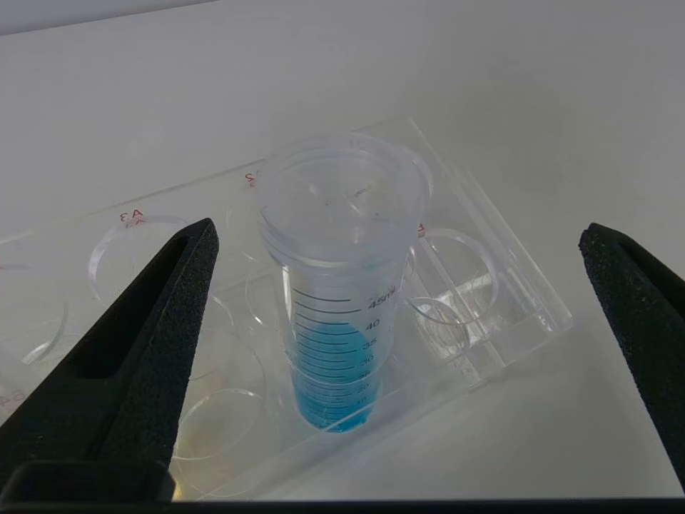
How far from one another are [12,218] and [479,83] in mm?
258

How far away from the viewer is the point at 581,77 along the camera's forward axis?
0.301m

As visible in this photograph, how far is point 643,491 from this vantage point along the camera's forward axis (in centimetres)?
18.7

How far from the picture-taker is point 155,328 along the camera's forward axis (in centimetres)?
8.3

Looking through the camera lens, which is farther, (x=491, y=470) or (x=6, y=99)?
(x=6, y=99)

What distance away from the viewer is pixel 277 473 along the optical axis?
6.80 inches

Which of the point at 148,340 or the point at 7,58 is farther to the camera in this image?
the point at 7,58

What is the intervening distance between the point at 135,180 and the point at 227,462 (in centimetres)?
13.3

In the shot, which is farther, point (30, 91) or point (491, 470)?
point (30, 91)

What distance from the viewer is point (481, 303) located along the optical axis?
0.706ft

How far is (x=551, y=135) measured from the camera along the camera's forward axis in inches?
10.74

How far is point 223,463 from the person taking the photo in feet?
0.561

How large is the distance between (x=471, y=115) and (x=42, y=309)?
9.33 inches

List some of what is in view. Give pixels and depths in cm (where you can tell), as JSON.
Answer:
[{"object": "clear plastic tube rack", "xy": [521, 285]}, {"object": "white counter", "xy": [628, 143], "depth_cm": 28.0}]

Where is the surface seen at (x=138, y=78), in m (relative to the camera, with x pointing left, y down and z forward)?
(0.107, -0.093, 0.245)

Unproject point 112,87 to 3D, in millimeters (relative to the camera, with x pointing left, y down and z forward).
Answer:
(118, -87, 240)

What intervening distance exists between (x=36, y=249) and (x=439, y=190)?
0.188 meters

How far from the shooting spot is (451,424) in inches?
7.46
